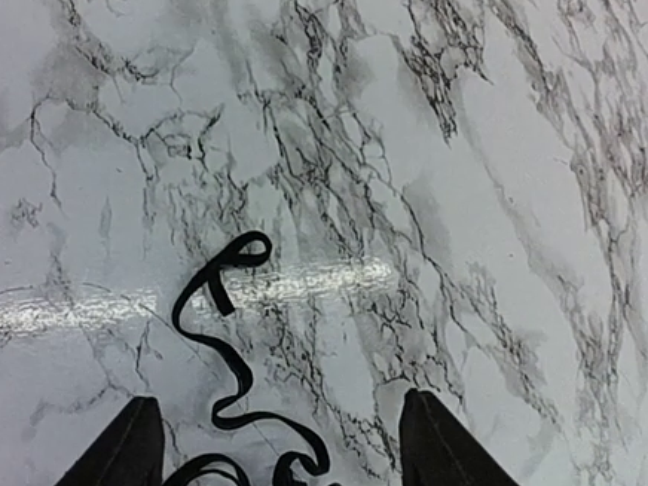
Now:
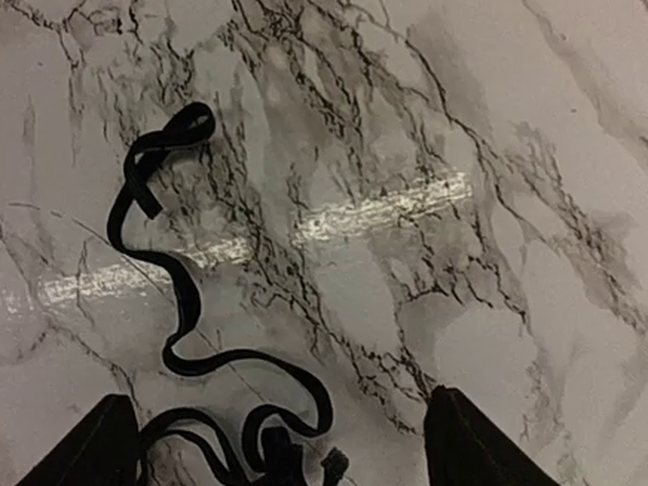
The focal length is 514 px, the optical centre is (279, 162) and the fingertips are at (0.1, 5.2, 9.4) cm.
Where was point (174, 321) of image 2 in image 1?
[214, 388]
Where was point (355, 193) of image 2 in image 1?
[354, 305]
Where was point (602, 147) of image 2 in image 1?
[528, 282]
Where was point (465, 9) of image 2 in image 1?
[445, 175]
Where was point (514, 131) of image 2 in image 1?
[468, 268]
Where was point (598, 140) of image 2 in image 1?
[526, 277]
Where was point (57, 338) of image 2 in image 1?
[115, 394]
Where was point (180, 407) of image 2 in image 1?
[212, 453]
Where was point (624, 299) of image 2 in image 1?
[533, 391]
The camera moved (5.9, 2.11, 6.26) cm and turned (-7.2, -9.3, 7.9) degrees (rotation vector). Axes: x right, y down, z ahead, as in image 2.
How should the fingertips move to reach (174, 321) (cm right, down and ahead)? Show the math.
Match in image 1: (214, 388)
Lens distortion: large, but it has little effect on this depth
With the camera's turn undone = (214, 388) rotated by (7.2, 9.3, -7.9) degrees = (324, 315)
Disparity in x = 324 - 174 = 150 px
Pixels from centre = 324 - 279 = 45 px
Depth = (focal length × move right - pixels from centre × move ahead) / disparity = (514 × 5.9 - 45 × 6.26) / 150 = (3032.6 - 281.7) / 150 = 2750.9 / 150 = 18.3 cm
Right of the camera ≈ -3.9 cm
Down from the camera ≈ 5.9 cm
Offset = (right, down, depth) - fingertips = (-3.9, 5.9, 18.3) - (0.1, 5.2, 9.4) = (-4.0, 0.7, 8.9) cm
Between the fingers? no
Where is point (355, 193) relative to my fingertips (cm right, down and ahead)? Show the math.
Match in image 1: (354, 305)
Lens distortion: small
With the camera's turn undone = (354, 305) rotated by (7.2, 9.3, -7.9) degrees = (454, 224)
Disparity in x = 454 - 355 = 99 px
Pixels from centre = 454 - 279 = 175 px
Depth = (focal length × move right - pixels from centre × move ahead) / disparity = (514 × 5.9 - 175 × 6.26) / 99 = (3032.6 - 1095.5) / 99 = 1937.1 / 99 = 19.6 cm
Right of the camera = (x - centre x) × depth / focal length = (355 - 279) × 19.6 / 514 = 2.9 cm
Down from the camera = (y - centre y) × depth / focal length = (193 - 162) × 19.6 / 514 = 1.2 cm
Offset = (right, down, depth) - fingertips = (2.9, 1.2, 19.6) - (0.1, 5.2, 9.4) = (2.8, -4.0, 10.2) cm
Between the fingers? no
